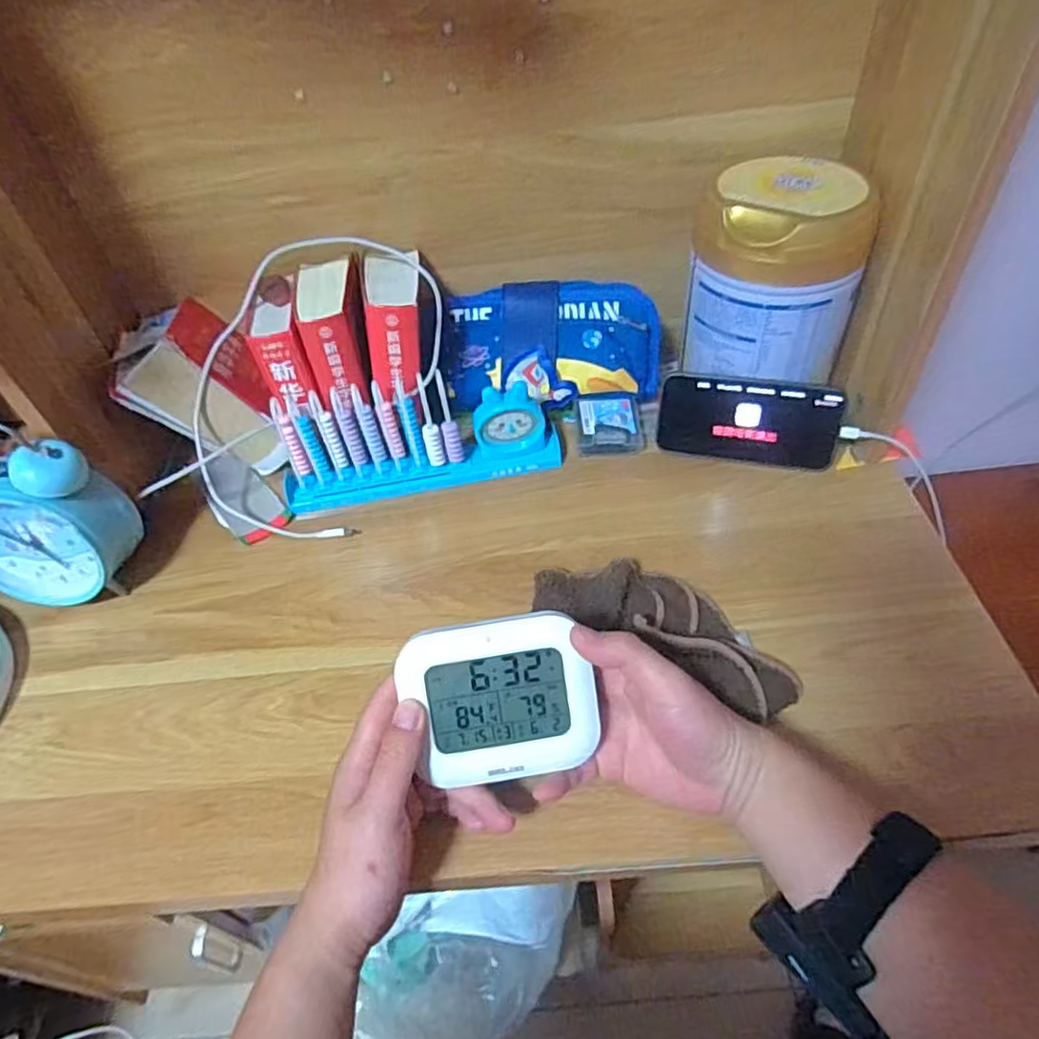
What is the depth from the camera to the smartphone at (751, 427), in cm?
56.7
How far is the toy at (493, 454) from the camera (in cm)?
57.6
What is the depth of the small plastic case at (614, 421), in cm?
60.5
